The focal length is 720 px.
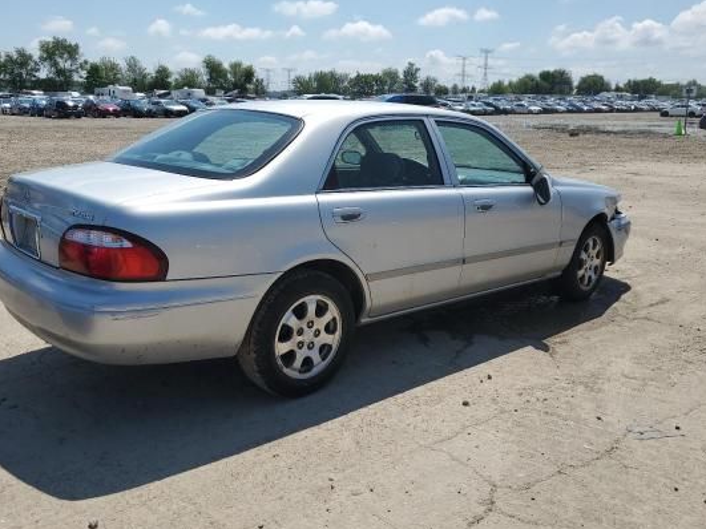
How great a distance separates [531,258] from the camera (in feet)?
17.5

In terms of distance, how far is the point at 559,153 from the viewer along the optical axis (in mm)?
22182

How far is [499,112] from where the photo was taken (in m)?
77.2

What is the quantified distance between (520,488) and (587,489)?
0.30m

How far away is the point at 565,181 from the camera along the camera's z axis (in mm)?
5787

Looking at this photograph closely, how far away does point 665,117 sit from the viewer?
217 feet

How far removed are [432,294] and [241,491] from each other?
200 cm

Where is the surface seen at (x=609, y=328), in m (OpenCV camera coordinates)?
(1.95, 0.49, 5.50)

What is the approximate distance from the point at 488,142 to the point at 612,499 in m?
2.81

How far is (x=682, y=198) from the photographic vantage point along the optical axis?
12.3m

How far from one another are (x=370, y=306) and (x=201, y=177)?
126 cm

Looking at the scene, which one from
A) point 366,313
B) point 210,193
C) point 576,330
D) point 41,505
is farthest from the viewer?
point 576,330

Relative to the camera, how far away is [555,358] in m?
4.86

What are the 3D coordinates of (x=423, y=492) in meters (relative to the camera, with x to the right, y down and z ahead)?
(0.31, 1.00, 3.18)

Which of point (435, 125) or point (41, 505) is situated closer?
point (41, 505)

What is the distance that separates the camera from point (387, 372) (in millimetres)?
4482

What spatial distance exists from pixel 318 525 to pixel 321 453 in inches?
22.8

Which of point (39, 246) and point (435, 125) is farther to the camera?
point (435, 125)

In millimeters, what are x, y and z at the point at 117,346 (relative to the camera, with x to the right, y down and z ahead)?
(-1099, 381, 3340)

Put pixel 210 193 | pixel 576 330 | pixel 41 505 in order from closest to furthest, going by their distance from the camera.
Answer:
pixel 41 505 → pixel 210 193 → pixel 576 330

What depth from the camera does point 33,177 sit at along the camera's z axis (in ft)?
12.8

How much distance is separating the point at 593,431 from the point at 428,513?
1.25 m

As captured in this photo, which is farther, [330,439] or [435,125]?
[435,125]
